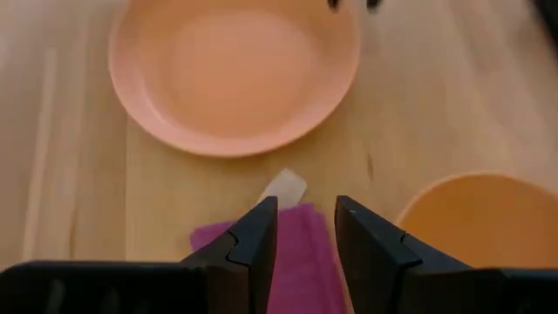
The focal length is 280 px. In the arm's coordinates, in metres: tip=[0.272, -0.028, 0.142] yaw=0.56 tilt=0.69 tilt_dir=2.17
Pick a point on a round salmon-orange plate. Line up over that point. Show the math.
Round salmon-orange plate: pixel (233, 69)
Going straight down, the gripper lands at: (300, 235)
Offset right in the picture: about -0.066 m
Offset up in the picture: about 0.169 m
Picture right, in the arm's axes = (cos(yaw), sin(yaw)) = (cos(0.56), sin(0.56)) = (0.847, 0.531)
Picture up, in the arm's axes = (-sin(yaw), cos(yaw)) = (-0.531, 0.847)
Move = offset right * picture right + offset up * picture up = -0.066 * (0.847, 0.531) + 0.169 * (-0.531, 0.847) = (-0.146, 0.108) m
Target = tip + move = (0.272, -0.028) + (-0.146, 0.108) = (0.126, 0.080) m
Distance to move = sqrt((-0.146)^2 + 0.108^2) = 0.182 m
Lined up before the move (within 0.02 m)? 0.182 >= 0.02, so no
